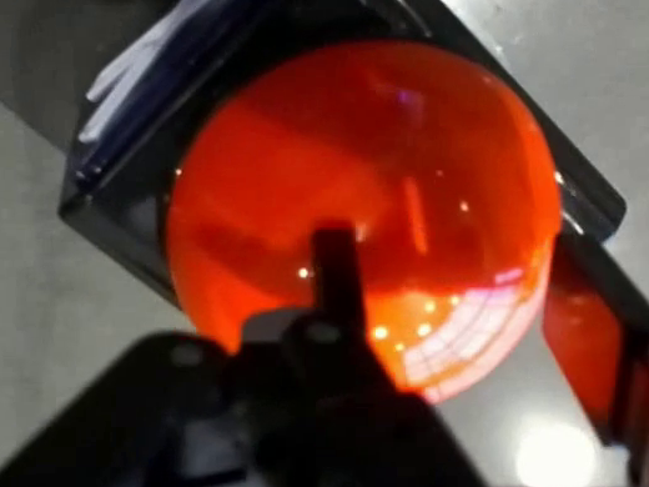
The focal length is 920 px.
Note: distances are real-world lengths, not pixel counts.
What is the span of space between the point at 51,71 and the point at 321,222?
0.409 feet

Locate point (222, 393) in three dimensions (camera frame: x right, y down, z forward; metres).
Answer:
(-0.013, 0.019, 0.117)

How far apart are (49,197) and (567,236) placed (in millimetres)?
166

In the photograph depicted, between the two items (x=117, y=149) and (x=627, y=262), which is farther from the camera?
(x=627, y=262)

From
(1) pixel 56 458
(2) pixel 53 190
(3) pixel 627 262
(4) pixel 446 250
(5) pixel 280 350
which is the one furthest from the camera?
(3) pixel 627 262

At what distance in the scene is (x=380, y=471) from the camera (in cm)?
9.2

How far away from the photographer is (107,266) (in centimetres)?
28.8

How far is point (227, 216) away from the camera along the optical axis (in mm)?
177

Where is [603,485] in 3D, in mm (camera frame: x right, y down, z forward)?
(108, 93, 363)

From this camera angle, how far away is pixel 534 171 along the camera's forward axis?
0.182 m

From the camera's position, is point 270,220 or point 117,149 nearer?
point 270,220

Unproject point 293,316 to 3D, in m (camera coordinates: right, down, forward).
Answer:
(-0.005, 0.011, 0.141)

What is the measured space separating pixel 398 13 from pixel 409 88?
1.01 inches

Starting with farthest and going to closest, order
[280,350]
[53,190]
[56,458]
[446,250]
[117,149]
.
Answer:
[53,190]
[117,149]
[446,250]
[280,350]
[56,458]

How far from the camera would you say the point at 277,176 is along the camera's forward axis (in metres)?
0.174

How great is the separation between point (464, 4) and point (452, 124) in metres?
0.106

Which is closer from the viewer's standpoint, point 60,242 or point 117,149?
point 117,149

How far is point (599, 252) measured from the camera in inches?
6.30

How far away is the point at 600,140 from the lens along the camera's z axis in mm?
296

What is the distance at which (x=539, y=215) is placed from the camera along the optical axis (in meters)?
0.181

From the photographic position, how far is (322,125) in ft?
0.567

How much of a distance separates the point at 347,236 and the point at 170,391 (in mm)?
59

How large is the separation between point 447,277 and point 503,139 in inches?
1.17
